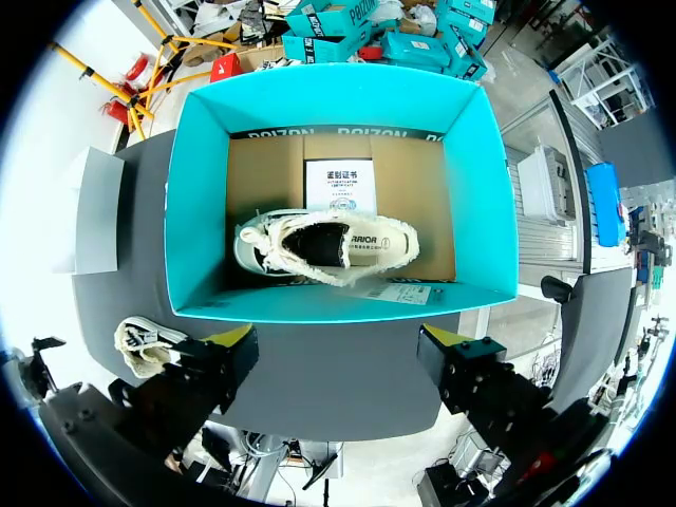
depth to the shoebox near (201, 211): 264 millimeters
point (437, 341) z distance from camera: 85 millimeters
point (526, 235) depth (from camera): 1048 millimeters
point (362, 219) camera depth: 263 millimeters
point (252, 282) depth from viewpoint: 337 millimeters
